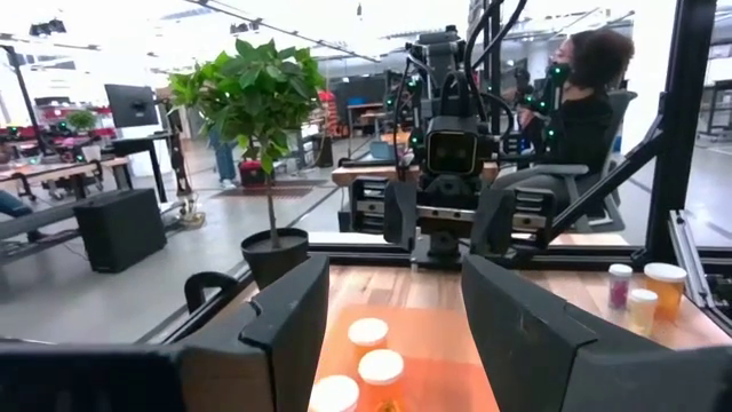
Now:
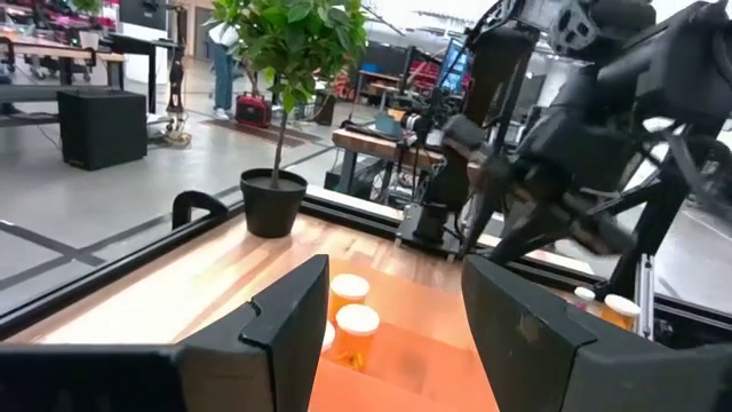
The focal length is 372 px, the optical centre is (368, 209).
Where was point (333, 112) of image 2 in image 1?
[332, 153]
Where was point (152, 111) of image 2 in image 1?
[164, 200]
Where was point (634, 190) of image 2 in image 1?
[637, 148]
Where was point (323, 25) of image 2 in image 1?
[276, 82]
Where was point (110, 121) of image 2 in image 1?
[126, 221]
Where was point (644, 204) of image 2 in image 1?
[654, 158]
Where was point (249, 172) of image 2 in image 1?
[248, 239]
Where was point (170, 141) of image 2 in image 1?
[186, 223]
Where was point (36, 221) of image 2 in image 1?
[78, 335]
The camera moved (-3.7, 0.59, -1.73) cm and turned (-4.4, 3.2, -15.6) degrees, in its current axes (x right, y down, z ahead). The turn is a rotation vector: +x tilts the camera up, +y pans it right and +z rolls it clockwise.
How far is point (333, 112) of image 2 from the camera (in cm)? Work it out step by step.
In image 1: (332, 153)
Lens distortion: small
Corrected for the turn = (332, 153) rotated by (4.4, -3.2, 15.6) degrees = (331, 113)
Parallax in x = 331 − 333 = -2 px, too small to triangulate
Depth ≈ 537.9 cm
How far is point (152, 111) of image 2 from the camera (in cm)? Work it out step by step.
In image 1: (164, 200)
Lens distortion: small
Corrected for the turn = (164, 200) rotated by (4.4, -3.2, 15.6) degrees = (148, 111)
Parallax in x = 148 − 152 = -4 px, too small to triangulate
Depth ≈ 421.4 cm
